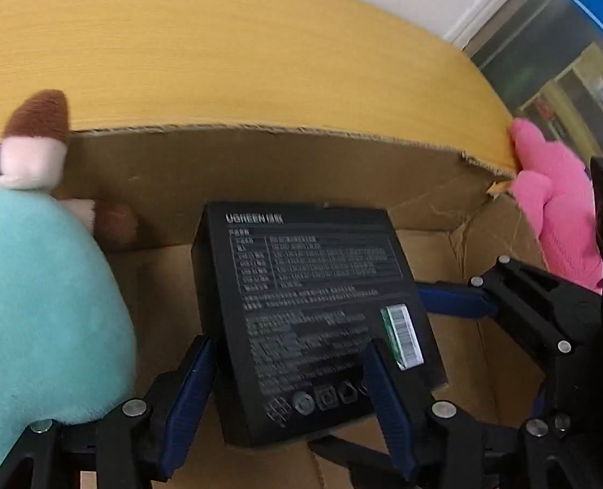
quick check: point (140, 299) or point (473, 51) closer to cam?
That would be point (140, 299).
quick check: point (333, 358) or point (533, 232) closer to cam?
That would be point (333, 358).
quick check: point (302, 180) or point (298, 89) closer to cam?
That would be point (302, 180).
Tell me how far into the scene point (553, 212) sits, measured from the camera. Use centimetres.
Approximately 31.4 centimetres.
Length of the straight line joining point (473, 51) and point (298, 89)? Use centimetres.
Roughly 67.4 centimetres in a straight line.
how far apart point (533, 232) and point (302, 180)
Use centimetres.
My estimate is 18.4 centimetres.
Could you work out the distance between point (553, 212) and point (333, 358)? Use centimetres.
Best guess: 35.9 centimetres.
